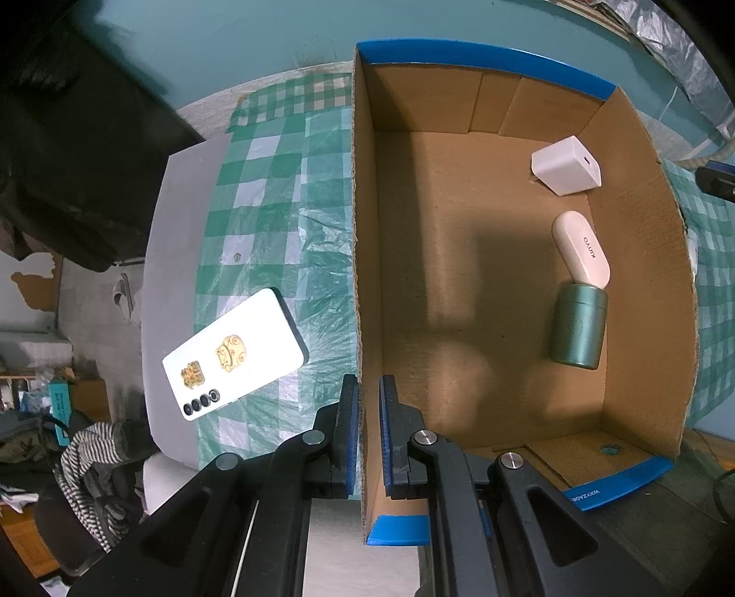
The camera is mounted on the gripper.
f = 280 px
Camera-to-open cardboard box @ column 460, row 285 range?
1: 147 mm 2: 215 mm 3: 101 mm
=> 2: 215 mm
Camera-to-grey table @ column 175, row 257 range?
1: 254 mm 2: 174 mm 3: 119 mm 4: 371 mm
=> 1: 254 mm
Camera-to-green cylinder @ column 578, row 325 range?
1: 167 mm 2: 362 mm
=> 1: 167 mm
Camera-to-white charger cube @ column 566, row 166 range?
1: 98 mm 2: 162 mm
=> 2: 162 mm
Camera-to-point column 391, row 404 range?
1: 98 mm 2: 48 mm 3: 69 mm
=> 1: 98 mm
